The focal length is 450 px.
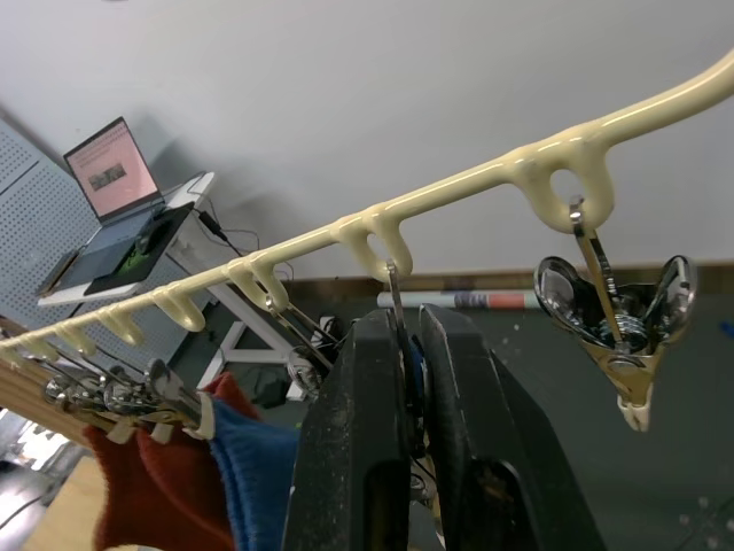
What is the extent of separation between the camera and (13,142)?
1392 millimetres

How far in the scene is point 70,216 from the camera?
4.947 feet

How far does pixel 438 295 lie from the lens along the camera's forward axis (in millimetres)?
1254

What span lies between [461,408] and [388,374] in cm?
1.3

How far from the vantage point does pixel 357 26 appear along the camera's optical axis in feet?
2.69

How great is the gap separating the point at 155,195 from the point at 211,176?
207 mm

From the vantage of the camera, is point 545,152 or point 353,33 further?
point 353,33

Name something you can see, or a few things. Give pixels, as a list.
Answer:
- metal clip [397,301]

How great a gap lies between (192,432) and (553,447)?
0.570 feet

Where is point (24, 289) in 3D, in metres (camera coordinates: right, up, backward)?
(-1.097, -0.063, -1.395)

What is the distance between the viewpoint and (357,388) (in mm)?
69

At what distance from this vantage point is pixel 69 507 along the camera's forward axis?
517mm

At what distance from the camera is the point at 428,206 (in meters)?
0.10

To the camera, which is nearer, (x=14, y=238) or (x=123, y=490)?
(x=123, y=490)

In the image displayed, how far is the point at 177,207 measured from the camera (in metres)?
1.11

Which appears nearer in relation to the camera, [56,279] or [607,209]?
[607,209]

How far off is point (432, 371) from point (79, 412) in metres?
0.21

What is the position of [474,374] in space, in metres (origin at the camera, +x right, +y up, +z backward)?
(0.017, -0.017, -0.071)
